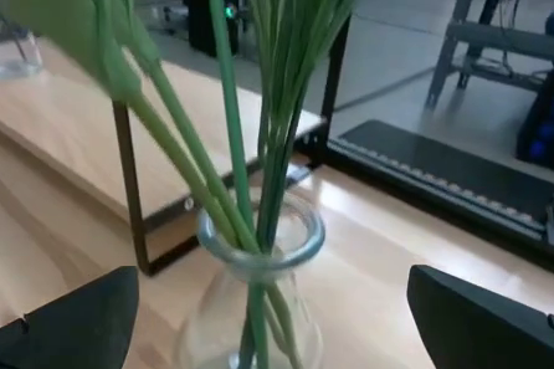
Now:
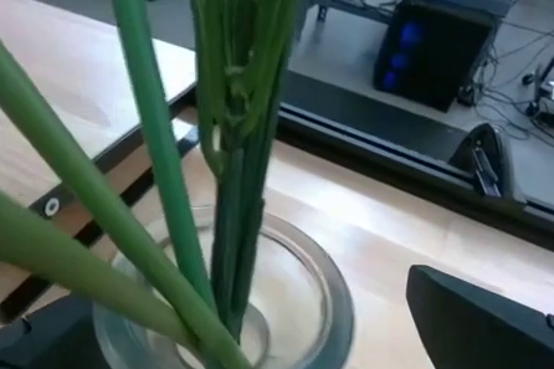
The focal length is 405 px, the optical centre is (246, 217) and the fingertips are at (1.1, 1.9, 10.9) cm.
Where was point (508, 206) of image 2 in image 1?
out of view
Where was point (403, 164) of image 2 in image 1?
[481, 215]
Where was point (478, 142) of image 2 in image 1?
out of view
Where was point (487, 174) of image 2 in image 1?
out of view
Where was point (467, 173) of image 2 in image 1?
[541, 226]
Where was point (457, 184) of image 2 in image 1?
[528, 235]
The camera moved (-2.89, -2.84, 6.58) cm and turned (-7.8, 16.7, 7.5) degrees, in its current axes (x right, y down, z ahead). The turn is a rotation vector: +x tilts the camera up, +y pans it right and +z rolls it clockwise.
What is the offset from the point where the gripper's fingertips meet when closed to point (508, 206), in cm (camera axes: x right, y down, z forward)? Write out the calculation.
Same point in image 1: out of view, so can't triangulate
Depth ≈ 24.2 cm
Right of the camera ≈ 15.9 cm
Down from the camera ≈ -0.6 cm
From the fingertips = (right, down, depth) - fingertips = (15.9, -0.6, 24.2) - (1.1, 1.9, 10.9) = (14.8, -2.5, 13.3) cm
Between the fingers? no
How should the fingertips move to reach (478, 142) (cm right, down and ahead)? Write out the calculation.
Same point in image 1: out of view, so can't triangulate
Depth ≈ 27.4 cm
Right of the camera ≈ 15.9 cm
Down from the camera ≈ -5.2 cm
From the fingertips = (right, down, depth) - fingertips = (15.9, -5.2, 27.4) - (1.1, 1.9, 10.9) = (14.8, -7.1, 16.5) cm
Between the fingers? no
